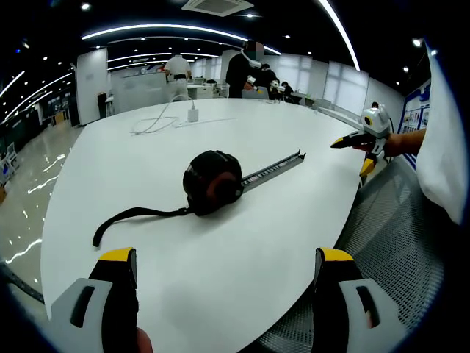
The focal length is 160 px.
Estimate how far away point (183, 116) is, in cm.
67.8
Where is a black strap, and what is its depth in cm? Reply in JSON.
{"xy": [136, 211], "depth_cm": 19.2}
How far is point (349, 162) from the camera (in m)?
0.459
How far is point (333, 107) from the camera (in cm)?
399.8
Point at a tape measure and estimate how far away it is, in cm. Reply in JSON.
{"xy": [214, 184], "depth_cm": 19.8}
